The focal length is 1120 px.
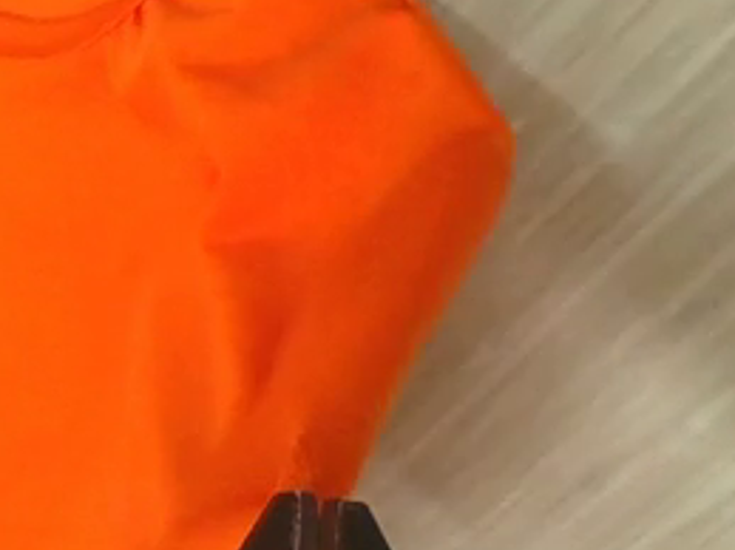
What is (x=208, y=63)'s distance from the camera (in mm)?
316

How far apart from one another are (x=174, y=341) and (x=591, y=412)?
126mm

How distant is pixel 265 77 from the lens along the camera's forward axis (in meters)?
0.311

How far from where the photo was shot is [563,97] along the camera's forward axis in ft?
0.945

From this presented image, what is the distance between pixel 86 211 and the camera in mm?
345

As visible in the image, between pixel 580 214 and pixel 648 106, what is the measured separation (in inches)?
1.23

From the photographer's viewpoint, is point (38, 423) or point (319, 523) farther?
point (38, 423)

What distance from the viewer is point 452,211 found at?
297 mm

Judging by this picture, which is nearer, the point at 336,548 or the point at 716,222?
the point at 336,548

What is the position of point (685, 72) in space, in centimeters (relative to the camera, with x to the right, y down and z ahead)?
(7.7, -4.9, 27.7)

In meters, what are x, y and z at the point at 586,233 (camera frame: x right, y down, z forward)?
(0.056, -0.010, 0.292)

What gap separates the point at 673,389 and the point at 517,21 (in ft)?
0.337

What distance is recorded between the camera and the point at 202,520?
0.342 m

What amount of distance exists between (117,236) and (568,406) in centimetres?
14.6

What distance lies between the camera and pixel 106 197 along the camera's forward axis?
0.342 meters

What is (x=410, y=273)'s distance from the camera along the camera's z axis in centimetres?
30.1

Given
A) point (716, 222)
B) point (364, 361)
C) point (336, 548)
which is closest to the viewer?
point (336, 548)

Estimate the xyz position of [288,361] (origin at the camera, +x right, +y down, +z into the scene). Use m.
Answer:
(-0.023, 0.025, 0.318)

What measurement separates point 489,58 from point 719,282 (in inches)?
3.21

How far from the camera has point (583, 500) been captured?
0.997ft

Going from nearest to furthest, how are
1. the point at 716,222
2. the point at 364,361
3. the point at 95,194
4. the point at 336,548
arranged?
the point at 336,548 < the point at 716,222 < the point at 364,361 < the point at 95,194

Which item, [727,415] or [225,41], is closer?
[727,415]

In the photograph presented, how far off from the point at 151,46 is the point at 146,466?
12.9 centimetres
